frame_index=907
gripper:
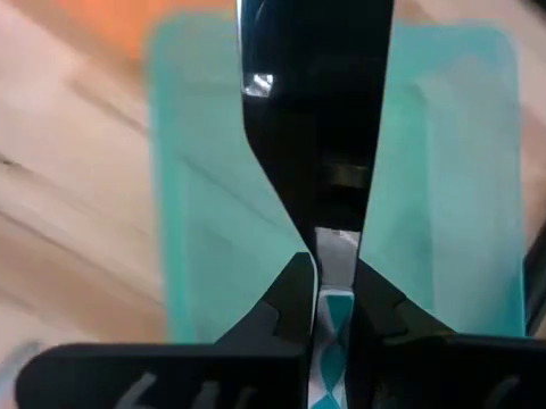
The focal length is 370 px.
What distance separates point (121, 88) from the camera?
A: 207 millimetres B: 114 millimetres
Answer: A
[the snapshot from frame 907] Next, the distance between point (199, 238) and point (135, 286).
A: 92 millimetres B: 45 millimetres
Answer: B
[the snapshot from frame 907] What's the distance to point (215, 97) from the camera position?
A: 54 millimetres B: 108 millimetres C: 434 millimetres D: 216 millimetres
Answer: D
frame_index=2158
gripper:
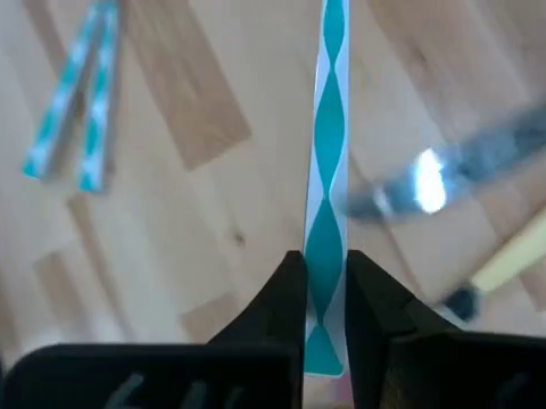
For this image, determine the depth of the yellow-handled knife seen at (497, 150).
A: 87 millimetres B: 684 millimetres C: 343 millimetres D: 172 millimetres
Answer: D
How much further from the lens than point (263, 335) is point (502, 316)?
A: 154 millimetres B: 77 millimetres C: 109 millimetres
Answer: C
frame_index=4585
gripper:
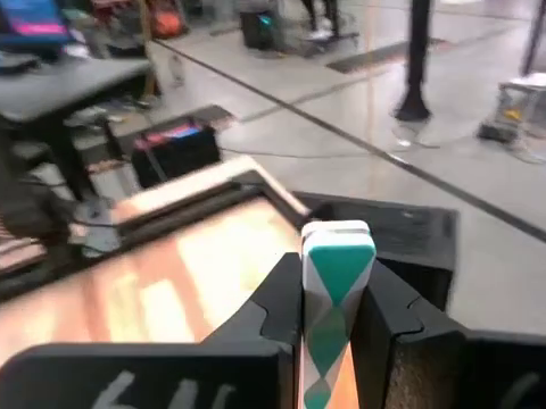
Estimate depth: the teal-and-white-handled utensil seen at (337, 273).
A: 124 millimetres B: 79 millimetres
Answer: B
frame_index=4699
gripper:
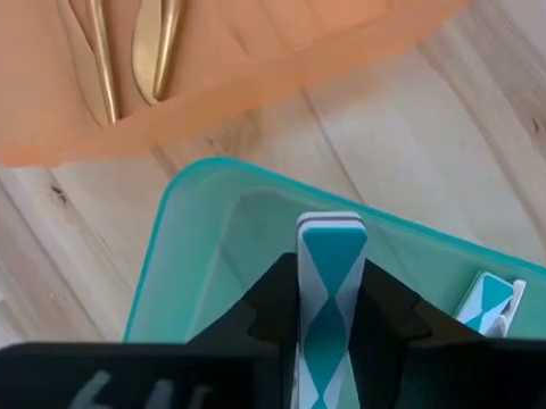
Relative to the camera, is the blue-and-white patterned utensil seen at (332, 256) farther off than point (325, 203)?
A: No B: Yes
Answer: A
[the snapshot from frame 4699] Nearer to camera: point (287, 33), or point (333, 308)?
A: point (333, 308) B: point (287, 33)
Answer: A
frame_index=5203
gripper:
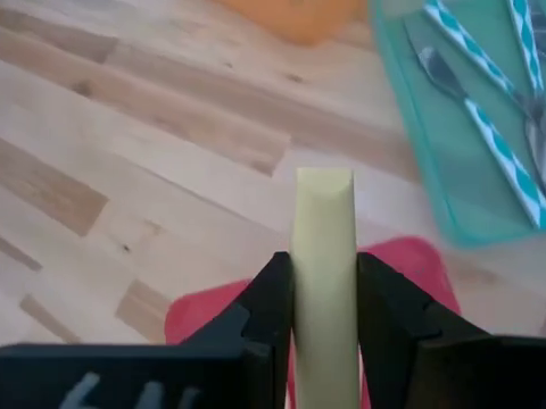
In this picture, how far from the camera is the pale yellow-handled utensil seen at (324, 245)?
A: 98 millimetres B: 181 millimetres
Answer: A
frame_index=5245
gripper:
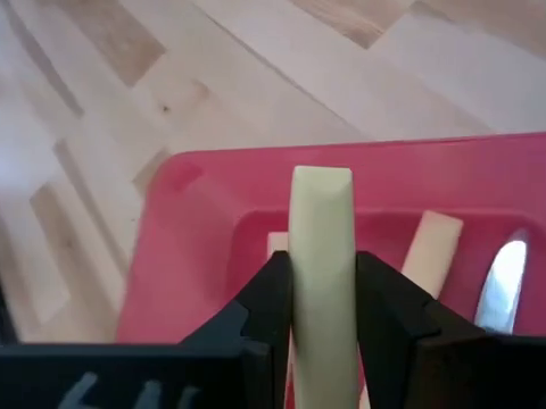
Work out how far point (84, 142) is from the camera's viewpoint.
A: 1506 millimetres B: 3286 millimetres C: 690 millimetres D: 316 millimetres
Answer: D
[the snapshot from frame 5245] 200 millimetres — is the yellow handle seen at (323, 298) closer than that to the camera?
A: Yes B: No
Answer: A
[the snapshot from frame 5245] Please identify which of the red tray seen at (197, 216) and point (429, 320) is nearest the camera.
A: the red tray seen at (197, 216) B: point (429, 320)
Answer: B
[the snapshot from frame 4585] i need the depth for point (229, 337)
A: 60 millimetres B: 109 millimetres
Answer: A
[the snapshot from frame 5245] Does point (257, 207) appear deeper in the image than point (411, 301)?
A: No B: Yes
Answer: B
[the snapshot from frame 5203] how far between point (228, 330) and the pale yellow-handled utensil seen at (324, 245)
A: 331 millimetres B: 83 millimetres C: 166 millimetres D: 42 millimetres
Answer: D
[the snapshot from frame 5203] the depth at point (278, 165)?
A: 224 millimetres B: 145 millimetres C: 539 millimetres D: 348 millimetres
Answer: D
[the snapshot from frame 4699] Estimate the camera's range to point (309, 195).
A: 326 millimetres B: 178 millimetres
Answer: B
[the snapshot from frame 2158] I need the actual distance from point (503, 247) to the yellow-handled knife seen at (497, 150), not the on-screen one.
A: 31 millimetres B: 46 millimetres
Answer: B
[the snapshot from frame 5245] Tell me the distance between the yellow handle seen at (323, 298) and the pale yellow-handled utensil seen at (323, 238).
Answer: 15 millimetres
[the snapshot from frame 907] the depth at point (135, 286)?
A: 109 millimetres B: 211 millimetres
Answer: B
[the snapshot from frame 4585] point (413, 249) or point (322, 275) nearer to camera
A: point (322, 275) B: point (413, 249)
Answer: A
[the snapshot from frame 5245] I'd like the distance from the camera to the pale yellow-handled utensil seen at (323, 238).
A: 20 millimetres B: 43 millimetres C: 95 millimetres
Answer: C
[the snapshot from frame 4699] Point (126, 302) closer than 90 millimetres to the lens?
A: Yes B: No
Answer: B
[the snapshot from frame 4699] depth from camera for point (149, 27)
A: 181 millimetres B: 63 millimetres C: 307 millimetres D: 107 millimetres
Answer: A
